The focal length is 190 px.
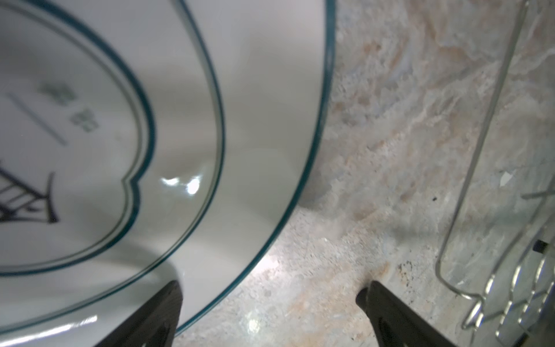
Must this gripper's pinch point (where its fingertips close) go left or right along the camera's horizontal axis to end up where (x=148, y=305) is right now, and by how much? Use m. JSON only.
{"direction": "left", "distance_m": 0.048}

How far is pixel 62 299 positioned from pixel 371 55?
183 mm

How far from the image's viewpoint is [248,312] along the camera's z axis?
0.395 ft

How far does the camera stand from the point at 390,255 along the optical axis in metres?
0.156

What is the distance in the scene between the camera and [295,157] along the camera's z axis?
4.14 inches

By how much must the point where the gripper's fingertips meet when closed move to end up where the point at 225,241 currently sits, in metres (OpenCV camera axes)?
(-0.025, -0.020, 0.009)

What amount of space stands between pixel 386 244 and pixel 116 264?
17.1cm

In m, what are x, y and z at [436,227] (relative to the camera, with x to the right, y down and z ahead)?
(0.143, 0.040, 0.171)

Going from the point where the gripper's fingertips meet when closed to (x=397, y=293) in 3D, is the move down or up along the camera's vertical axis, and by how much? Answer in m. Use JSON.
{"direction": "down", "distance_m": 0.045}

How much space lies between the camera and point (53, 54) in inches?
2.54

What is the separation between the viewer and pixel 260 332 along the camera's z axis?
0.128m

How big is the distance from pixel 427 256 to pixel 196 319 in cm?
19.5

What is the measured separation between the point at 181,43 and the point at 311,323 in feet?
0.577

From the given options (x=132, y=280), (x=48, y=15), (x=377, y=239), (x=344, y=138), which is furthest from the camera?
(x=377, y=239)

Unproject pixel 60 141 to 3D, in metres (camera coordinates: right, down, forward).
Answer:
(-0.077, -0.012, 0.071)

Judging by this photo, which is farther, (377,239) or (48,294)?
(377,239)

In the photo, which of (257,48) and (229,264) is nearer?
(257,48)

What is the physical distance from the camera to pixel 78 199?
0.077 meters

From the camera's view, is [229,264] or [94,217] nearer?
[94,217]

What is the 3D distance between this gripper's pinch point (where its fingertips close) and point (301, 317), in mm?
63

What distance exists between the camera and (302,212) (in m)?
0.116

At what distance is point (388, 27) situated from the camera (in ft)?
0.346

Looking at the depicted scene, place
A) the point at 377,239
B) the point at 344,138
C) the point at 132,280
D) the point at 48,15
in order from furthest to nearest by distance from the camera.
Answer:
the point at 377,239
the point at 344,138
the point at 132,280
the point at 48,15

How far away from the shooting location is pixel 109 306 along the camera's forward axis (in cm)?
8.9

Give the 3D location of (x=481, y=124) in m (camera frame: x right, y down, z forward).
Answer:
(0.166, -0.040, 0.156)

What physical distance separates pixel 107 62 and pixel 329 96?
9.5cm

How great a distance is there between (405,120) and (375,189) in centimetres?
4.6
